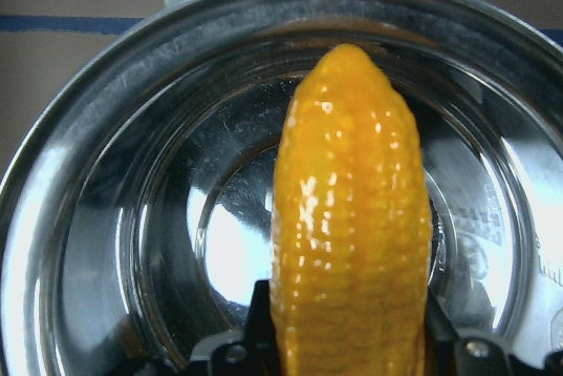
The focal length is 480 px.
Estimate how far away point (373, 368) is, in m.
0.13
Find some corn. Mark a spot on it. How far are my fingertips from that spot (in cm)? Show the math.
Where the fingertips would meet: pixel (341, 311), depth ≈ 16.0 cm
Corn: pixel (351, 231), depth ≈ 12.1 cm
Ahead = object depth - fingertip depth = 12.1 - 16.0 = -3.9 cm
Right of the fingertips ≈ 0.0 cm
Down from the fingertips ≈ -3.5 cm
Total distance = √(ahead² + right² + down²) = √((-3.9)² + 0.0² + (-3.5)²) = 5.2 cm
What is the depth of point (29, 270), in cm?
16.8
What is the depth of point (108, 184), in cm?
19.7
